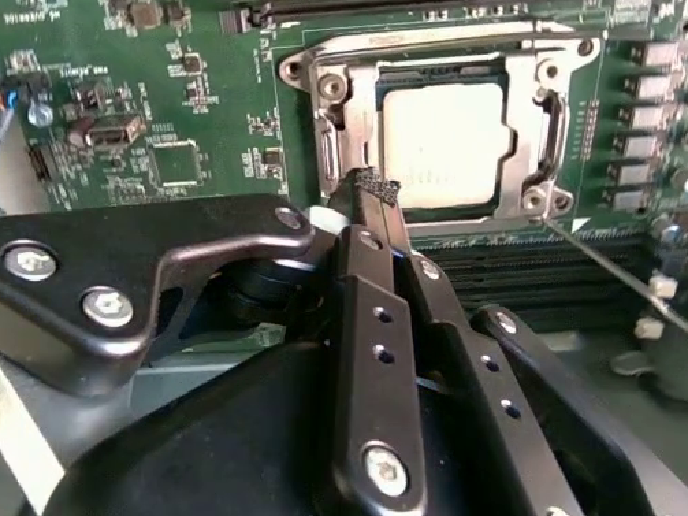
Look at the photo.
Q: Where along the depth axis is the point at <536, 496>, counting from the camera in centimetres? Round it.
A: 7
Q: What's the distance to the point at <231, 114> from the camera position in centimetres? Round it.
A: 18
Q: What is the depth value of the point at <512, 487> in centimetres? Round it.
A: 7
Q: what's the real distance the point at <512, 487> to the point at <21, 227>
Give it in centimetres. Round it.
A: 8
